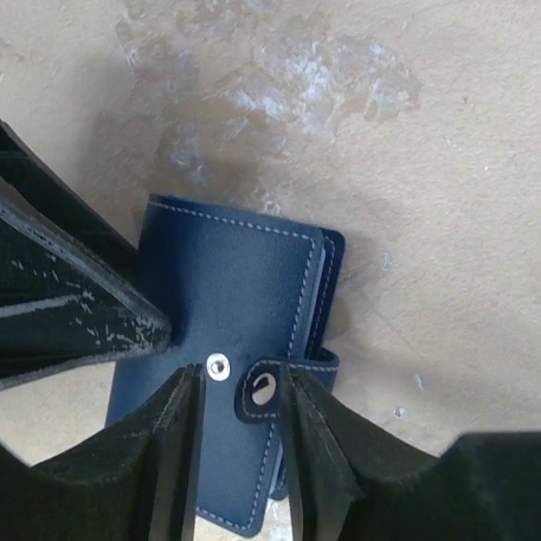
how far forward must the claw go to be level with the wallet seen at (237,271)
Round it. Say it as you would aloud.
Four centimetres.
